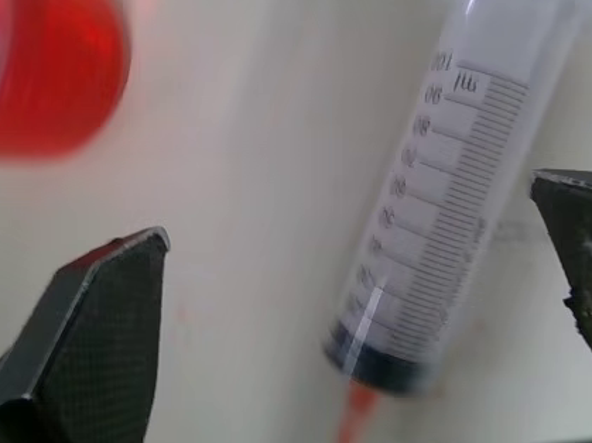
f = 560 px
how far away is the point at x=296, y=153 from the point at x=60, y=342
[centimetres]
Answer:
12.8cm
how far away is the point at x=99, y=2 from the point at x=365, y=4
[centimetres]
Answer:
9.7cm
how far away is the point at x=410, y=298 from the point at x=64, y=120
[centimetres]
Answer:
13.5cm
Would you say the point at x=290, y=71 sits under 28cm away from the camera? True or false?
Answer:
true
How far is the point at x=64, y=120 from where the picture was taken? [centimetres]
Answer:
19.7cm
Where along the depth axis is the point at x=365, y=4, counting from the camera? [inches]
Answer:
6.9in
